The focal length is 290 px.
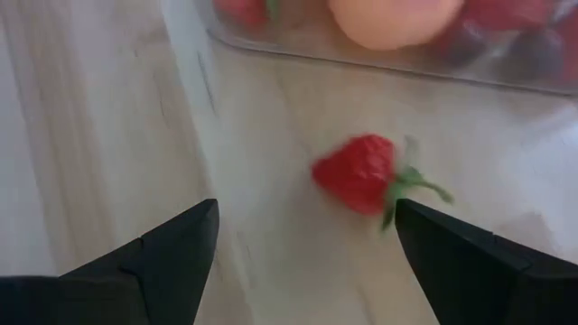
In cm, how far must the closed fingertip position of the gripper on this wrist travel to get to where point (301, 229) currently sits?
2.0

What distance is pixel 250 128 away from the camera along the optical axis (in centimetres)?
13.5

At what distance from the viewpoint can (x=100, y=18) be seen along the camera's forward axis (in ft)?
0.48

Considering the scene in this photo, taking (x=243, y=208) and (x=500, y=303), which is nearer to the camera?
(x=500, y=303)

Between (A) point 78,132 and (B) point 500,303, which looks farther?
(A) point 78,132

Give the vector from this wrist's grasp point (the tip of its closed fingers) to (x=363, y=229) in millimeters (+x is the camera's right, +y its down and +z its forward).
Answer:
(21, 10, 17)

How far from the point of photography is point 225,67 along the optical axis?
142 millimetres

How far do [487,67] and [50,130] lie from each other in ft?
0.69

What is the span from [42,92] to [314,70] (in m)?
0.13

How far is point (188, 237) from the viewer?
0.08 m

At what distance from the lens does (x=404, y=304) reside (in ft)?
0.39

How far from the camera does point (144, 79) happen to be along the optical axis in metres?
0.14

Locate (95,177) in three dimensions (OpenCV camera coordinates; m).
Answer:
(-0.085, 0.007, 0.128)

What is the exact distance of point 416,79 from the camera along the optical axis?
5.65 inches

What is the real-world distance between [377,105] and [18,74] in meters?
0.17

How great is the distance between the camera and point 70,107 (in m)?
0.14

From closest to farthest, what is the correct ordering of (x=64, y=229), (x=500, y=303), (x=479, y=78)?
(x=500, y=303) < (x=64, y=229) < (x=479, y=78)

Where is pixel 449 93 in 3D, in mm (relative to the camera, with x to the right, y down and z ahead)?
(78, -34, 142)

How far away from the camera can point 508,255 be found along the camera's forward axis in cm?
6.5

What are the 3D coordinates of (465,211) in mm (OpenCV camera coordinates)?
(78, 22, 129)

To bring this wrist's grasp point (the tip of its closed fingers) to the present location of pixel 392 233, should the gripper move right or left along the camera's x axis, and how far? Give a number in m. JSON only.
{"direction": "right", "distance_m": 0.034}

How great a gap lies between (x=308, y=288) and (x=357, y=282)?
2.0 centimetres

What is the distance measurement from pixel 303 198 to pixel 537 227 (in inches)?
4.10

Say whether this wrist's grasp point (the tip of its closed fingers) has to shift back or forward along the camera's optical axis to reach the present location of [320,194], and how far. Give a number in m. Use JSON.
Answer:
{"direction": "forward", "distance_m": 0.020}

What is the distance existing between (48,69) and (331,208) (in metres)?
0.15

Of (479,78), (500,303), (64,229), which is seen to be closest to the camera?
(500,303)
